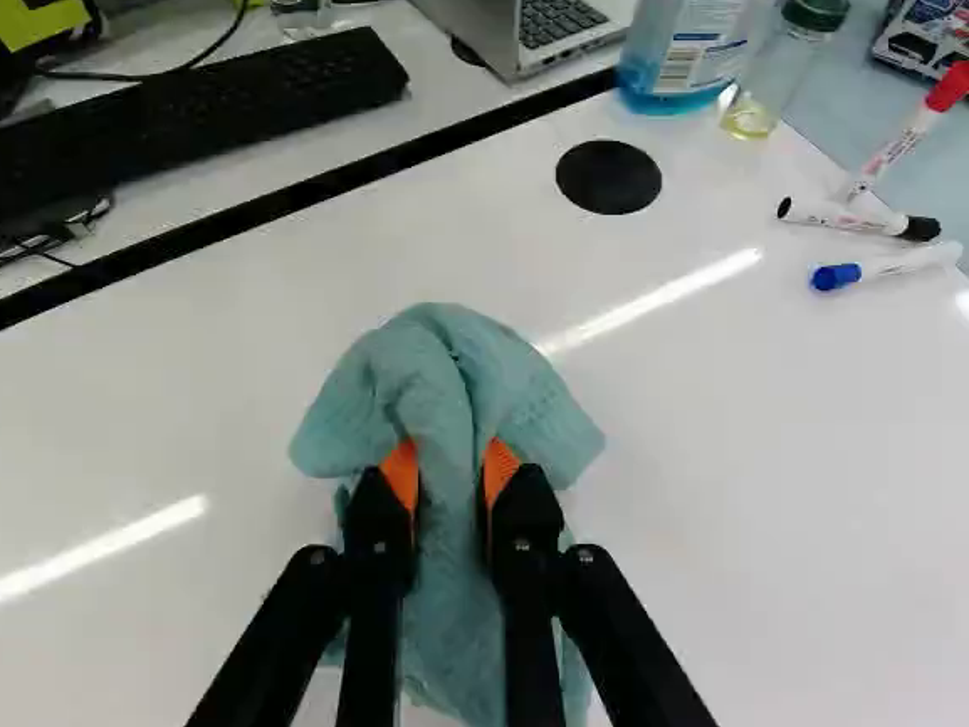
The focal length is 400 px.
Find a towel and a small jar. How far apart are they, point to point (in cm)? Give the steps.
Towel: at (444, 376), depth ≈ 13.6 cm
Small jar: at (813, 9), depth ≈ 26.7 cm
Offset across the image ≈ 37.1 cm
Depth offset = 26.7 - 13.6 = 13.1 cm
Total distance = sqrt(offset across the image^2 + depth offset^2) = sqrt(37.1^2 + 13.1^2) = 39.3 cm
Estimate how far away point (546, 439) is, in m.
0.154
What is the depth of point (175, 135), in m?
0.344
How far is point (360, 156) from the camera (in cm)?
36.3
